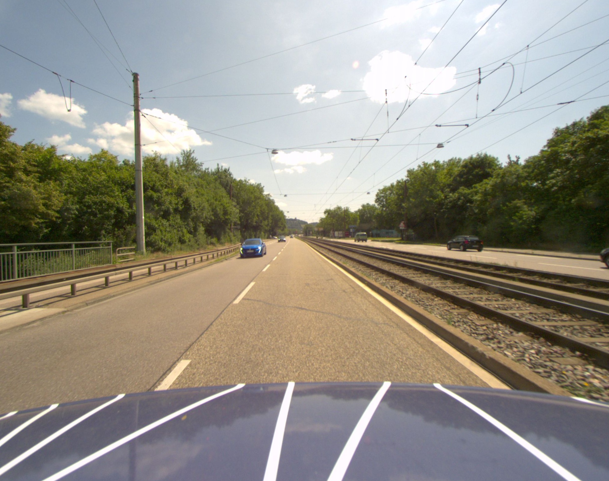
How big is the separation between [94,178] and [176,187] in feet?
24.3

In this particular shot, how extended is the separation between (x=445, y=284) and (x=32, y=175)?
62.8ft

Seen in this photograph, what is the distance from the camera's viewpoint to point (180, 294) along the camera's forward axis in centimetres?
838

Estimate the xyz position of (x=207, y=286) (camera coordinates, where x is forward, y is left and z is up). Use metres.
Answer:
(9.66, 3.42, -1.59)

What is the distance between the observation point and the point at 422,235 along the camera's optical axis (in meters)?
60.6

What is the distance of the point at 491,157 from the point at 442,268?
41576 millimetres

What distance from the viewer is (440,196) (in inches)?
1878

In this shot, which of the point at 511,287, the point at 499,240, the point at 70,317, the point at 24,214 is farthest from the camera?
the point at 499,240

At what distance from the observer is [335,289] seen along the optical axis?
8983 millimetres

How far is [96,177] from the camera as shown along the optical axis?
1563 cm

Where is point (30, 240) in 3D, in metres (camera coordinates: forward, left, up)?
(12.46, 12.69, -0.01)

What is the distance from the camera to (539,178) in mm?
29274

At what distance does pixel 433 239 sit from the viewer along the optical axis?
5717 centimetres

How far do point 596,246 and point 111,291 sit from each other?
29518mm

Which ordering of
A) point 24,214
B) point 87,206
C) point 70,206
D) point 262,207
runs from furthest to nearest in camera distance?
point 262,207 > point 87,206 > point 70,206 > point 24,214

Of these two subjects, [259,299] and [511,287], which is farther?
[511,287]

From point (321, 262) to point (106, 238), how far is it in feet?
43.2

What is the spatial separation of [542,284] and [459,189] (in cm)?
4202

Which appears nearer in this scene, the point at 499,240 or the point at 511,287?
the point at 511,287

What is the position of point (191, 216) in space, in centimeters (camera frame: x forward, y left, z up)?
(2676, 1093, 232)

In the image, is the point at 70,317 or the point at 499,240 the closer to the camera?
the point at 70,317

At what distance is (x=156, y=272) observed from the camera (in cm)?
1280

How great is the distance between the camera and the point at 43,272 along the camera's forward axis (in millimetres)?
12365
